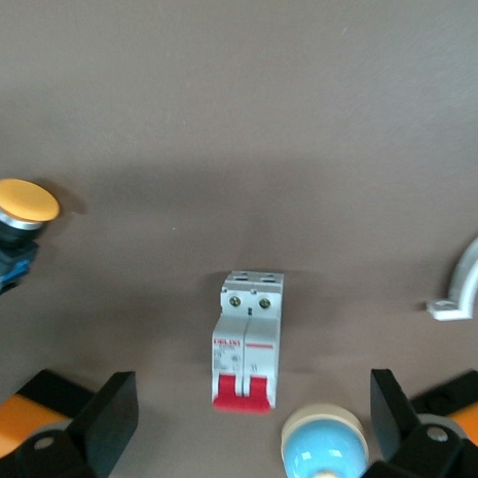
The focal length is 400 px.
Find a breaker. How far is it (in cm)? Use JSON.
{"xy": [248, 340], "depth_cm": 21.5}
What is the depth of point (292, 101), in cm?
24.2
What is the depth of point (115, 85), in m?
0.245
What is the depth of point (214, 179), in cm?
25.6
